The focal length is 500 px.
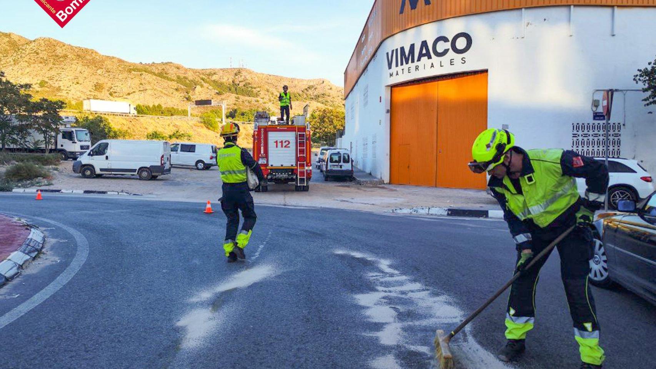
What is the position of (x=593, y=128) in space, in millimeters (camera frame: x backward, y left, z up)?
(-18250, -9652, 2017)

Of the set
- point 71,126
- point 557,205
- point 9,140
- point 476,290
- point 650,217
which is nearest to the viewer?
point 557,205

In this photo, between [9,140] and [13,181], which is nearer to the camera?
[13,181]

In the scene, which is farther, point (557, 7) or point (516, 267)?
point (557, 7)

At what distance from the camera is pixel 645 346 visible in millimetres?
4109

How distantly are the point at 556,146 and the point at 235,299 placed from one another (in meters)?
16.2

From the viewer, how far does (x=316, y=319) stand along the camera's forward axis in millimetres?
4742

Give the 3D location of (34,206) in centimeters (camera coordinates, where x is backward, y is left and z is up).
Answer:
(-1405, 821, -61)

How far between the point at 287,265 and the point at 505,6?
52.2ft

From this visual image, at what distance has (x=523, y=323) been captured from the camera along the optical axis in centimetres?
387

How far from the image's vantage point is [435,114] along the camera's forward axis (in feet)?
72.4

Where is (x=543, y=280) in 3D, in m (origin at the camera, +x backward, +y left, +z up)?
(-6.21, -2.66, -1.18)

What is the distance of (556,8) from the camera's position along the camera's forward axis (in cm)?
1833

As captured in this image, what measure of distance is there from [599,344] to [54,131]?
127 ft

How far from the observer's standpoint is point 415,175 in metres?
23.4

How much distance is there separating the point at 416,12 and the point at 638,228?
1865 cm

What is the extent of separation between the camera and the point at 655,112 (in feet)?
58.4

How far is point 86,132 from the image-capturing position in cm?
3766

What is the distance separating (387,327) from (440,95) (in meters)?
18.5

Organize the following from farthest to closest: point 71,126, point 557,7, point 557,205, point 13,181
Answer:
1. point 71,126
2. point 13,181
3. point 557,7
4. point 557,205

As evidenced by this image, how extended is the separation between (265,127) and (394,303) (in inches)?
594

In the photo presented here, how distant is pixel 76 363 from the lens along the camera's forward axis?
12.3ft

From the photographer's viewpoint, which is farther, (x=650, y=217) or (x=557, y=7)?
(x=557, y=7)
